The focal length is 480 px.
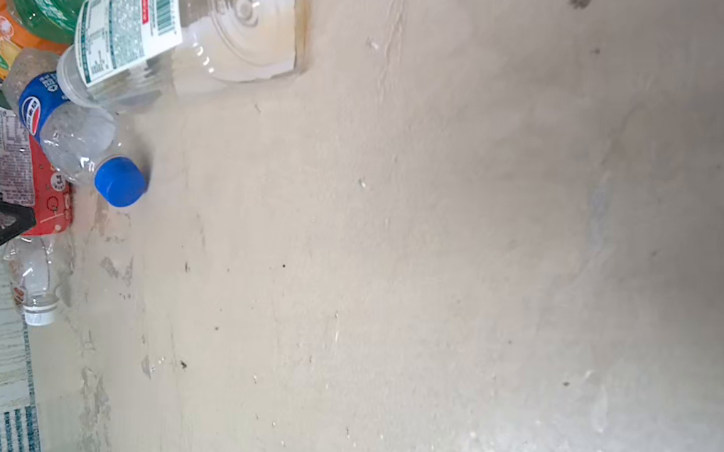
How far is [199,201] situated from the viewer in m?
0.293

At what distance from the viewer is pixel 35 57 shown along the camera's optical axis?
348 mm

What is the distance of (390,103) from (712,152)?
103 millimetres

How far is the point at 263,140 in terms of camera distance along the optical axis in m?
0.248

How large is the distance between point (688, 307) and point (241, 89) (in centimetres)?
21.4

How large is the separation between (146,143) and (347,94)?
0.651 ft

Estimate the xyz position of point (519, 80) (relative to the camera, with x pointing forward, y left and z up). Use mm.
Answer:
(162, -49, 43)

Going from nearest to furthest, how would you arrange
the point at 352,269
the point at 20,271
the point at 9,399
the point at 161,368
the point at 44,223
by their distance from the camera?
the point at 352,269, the point at 161,368, the point at 44,223, the point at 20,271, the point at 9,399

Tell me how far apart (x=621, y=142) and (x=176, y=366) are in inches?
11.62

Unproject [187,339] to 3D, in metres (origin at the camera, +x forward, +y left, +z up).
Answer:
(0.311, 0.118, -0.072)

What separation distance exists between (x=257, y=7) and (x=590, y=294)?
16.6 centimetres

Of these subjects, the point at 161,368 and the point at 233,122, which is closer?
the point at 233,122

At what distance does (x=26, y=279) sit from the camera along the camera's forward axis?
494mm

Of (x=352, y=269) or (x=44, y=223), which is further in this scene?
(x=44, y=223)

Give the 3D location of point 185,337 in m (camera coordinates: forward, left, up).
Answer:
(0.313, 0.121, -0.071)

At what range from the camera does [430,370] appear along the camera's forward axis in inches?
7.44

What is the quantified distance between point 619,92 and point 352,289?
0.120 metres

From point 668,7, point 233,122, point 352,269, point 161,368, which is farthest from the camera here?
point 161,368

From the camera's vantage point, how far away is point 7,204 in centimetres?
37.5

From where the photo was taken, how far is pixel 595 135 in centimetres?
14.9

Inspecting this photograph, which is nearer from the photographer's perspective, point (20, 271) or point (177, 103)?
point (177, 103)

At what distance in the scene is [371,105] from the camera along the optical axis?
0.201 meters

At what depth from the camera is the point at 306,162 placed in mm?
228
